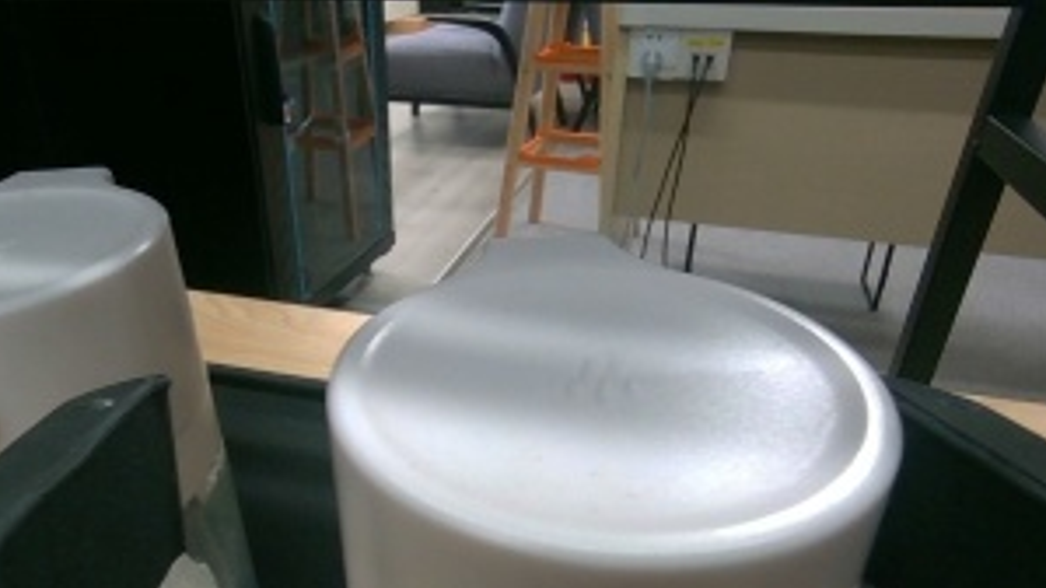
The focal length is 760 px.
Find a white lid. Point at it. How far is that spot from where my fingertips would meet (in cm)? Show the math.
Where the fingertips would meet: pixel (502, 404), depth ≈ 11.2 cm
White lid: pixel (585, 400), depth ≈ 7.8 cm
Forward = object depth - fingertip depth = 7.8 - 11.2 = -3.4 cm
Right of the fingertips ≈ 0.6 cm
Down from the fingertips ≈ -0.2 cm
Distance = sqrt(forward^2 + right^2 + down^2) = sqrt((-3.4)^2 + 0.6^2 + (-0.2)^2) = 3.5 cm
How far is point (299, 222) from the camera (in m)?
1.590
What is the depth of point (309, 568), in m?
0.232
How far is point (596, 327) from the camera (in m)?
0.092
